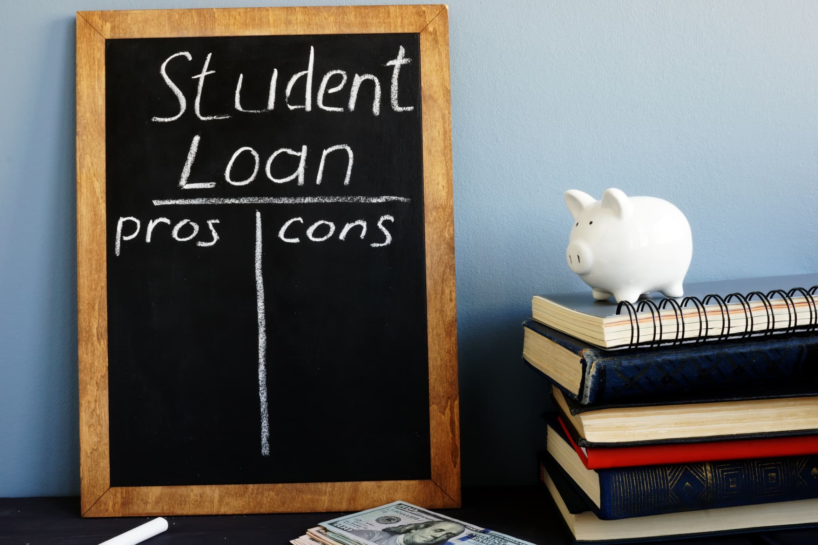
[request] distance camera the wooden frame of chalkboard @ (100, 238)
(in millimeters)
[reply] 566 millimeters
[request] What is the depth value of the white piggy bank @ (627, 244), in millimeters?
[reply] 489 millimeters
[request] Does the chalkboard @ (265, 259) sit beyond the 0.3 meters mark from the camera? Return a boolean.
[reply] true
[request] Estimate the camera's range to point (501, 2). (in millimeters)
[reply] 590 millimeters
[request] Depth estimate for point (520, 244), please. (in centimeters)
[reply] 59.9 centimeters
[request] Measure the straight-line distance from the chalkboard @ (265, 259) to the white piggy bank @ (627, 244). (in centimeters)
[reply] 26.9 centimeters
